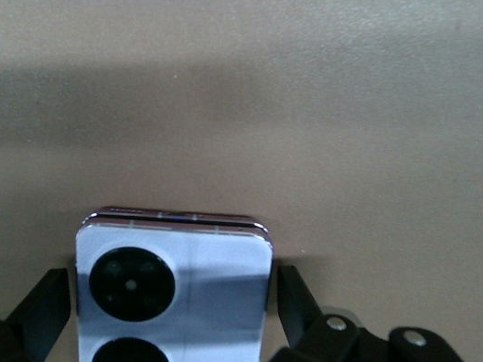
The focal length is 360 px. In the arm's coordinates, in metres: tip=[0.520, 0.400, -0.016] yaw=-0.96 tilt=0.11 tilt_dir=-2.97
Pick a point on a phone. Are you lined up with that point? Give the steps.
Phone: pixel (175, 293)
Where the gripper would land: (173, 272)
Gap right in the image ~ 0.004 m
Gap up in the image ~ 0.012 m, after correcting for the viewing angle (in raw pixels, the point is below the landing spot)
Image right, in the arm's axes = (cos(yaw), sin(yaw)) = (cos(-0.96), sin(-0.96)) = (0.574, -0.819)
Image up, in the arm's axes = (-sin(yaw), cos(yaw)) = (0.819, 0.574)
Move = gap right * image right + gap up * image up = 0.004 * (0.574, -0.819) + 0.012 * (0.819, 0.574) = (0.012, 0.004) m
Goal = tip + move = (0.520, 0.400) + (0.012, 0.004) = (0.532, 0.404) m
Length of the move = sqrt(0.012**2 + 0.004**2) = 0.013 m
Lined up (within 0.02 m)? 0.013 < 0.02, so yes
